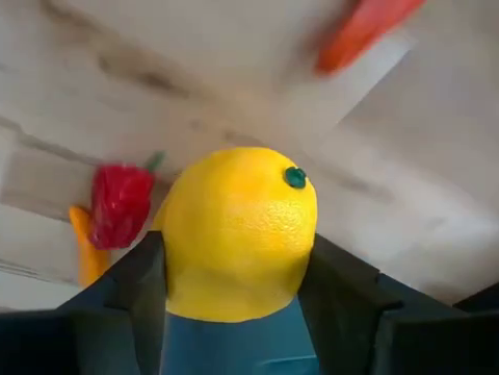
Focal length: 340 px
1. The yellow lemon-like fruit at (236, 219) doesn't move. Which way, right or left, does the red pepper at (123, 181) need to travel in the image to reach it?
right
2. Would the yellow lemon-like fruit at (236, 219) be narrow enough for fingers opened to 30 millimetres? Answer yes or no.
no
